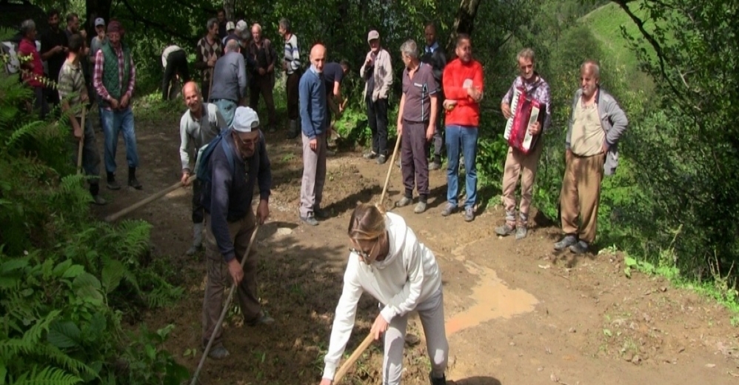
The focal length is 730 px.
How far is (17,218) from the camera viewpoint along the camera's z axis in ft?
16.9

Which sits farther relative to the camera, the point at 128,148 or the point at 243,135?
the point at 128,148

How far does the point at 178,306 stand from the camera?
21.8 ft

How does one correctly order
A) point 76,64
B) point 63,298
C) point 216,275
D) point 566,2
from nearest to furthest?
point 63,298 → point 216,275 → point 76,64 → point 566,2

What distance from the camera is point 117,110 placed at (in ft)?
29.6

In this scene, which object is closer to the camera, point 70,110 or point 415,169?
point 70,110

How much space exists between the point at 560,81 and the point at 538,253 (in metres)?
13.3

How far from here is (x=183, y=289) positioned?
268 inches

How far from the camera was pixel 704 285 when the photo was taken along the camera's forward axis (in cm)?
790

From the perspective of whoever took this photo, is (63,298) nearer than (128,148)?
Yes

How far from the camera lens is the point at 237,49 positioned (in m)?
9.98

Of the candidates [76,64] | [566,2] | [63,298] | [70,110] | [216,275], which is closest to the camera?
[63,298]

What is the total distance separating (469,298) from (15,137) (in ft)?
14.3

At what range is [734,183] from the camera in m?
8.80

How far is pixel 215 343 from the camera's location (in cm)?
581

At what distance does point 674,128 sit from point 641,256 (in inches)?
76.7

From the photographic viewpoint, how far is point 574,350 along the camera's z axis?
252 inches

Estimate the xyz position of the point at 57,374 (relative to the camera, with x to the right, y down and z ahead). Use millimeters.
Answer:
(-1741, 1014, 4070)

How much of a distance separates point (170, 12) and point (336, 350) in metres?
15.5

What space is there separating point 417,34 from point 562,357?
8.06 m

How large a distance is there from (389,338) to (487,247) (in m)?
3.90

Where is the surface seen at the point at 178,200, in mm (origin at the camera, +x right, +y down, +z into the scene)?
(-2474, 101, 9469)

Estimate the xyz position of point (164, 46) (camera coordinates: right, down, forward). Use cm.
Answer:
(-524, -374, 1869)
